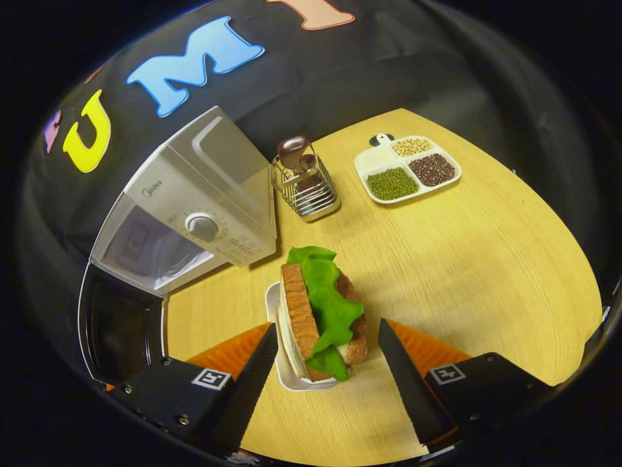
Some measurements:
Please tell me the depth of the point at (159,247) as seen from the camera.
49.4 cm

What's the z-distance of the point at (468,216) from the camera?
21.0 cm

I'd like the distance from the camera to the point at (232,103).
39.9 cm

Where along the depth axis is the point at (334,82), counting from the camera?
39.0 cm

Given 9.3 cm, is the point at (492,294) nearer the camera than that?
no

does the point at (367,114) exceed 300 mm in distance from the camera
yes

